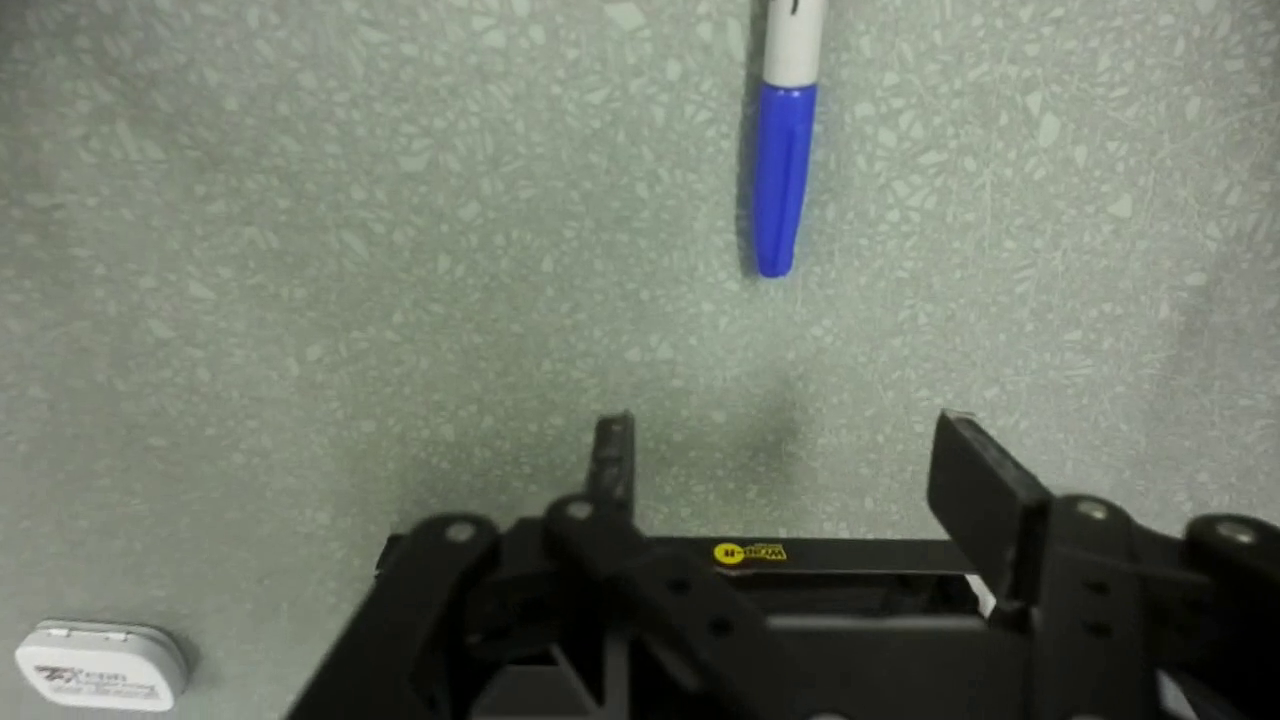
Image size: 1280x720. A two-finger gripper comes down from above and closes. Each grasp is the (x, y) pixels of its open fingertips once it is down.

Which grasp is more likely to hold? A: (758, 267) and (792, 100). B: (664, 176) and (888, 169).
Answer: B

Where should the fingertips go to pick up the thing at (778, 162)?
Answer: [[707, 175], [844, 175]]

